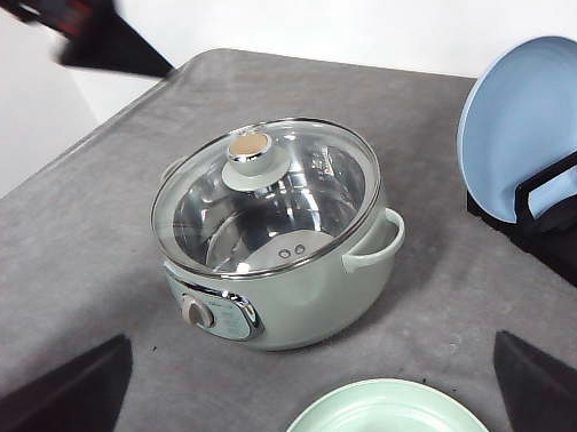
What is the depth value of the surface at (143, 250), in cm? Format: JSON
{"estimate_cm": 72.0}
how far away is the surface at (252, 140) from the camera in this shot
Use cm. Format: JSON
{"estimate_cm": 50.2}
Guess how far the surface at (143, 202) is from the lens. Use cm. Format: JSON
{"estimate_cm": 80.2}
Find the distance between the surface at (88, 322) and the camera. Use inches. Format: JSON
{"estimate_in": 25.5}
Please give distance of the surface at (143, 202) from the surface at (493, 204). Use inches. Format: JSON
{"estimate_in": 19.9}
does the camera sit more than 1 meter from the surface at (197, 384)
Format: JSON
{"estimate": false}
